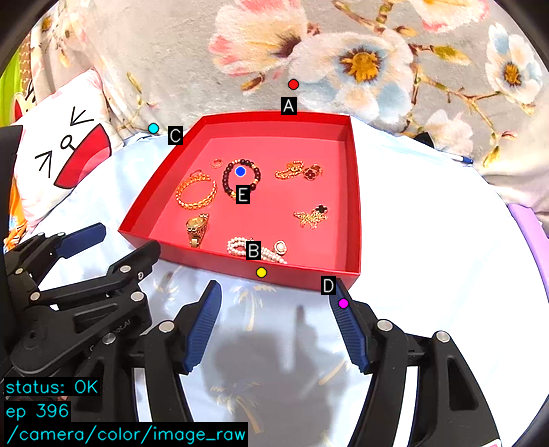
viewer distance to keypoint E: 0.284 m
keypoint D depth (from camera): 0.093 m
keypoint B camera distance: 0.170 m
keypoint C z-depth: 0.441 m
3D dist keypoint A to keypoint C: 0.376 m
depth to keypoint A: 0.317 m
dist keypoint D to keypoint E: 0.239 m
